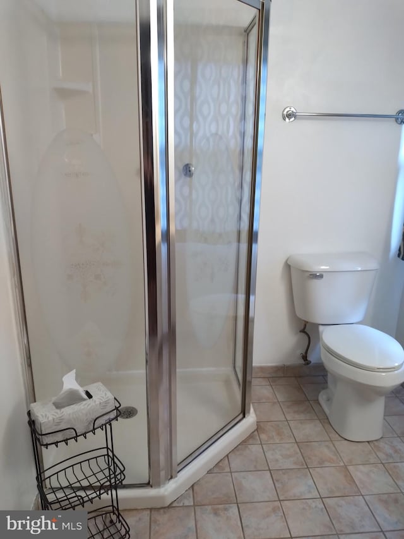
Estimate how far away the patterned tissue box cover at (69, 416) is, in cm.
116.3
